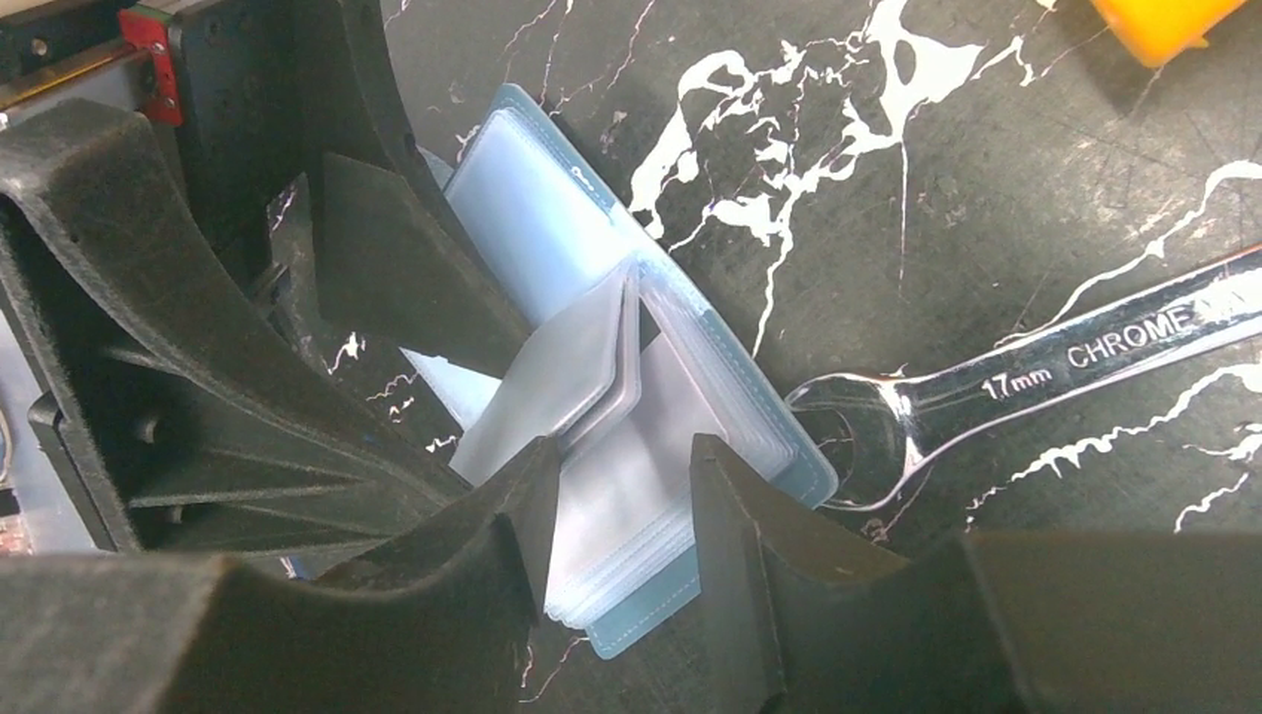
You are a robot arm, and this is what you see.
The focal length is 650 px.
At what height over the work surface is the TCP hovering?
4.5 cm
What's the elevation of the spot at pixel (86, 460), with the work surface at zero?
12.4 cm
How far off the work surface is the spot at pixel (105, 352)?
12.3 cm
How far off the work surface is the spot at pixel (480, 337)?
2.4 cm
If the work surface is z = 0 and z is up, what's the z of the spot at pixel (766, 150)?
0.0 cm
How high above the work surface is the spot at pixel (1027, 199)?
0.0 cm
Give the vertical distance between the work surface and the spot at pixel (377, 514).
7.4 cm
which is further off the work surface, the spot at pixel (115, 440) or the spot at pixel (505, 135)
The spot at pixel (115, 440)
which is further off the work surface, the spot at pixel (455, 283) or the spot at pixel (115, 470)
The spot at pixel (115, 470)
